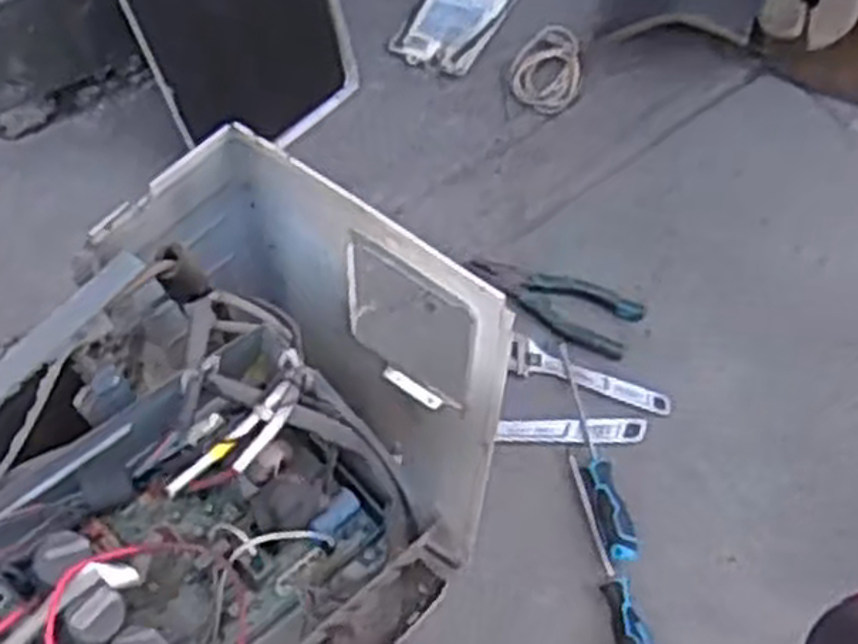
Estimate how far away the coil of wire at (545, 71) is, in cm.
127.7
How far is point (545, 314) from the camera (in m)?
1.19
